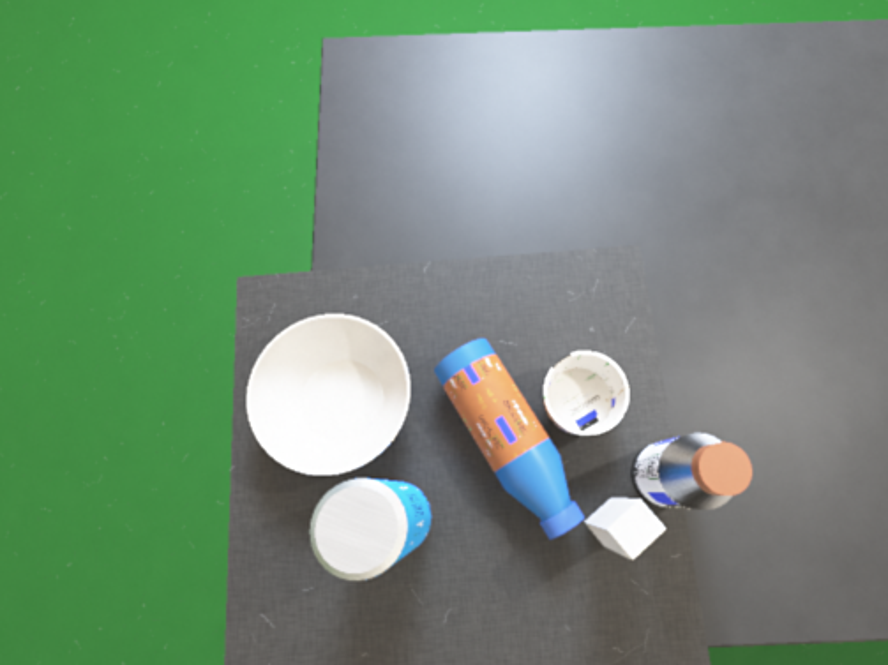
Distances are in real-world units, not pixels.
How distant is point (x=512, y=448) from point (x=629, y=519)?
9 centimeters
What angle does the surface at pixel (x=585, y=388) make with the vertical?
90 deg
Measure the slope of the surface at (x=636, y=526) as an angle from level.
0 deg
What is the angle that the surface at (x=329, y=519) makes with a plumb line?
89 deg
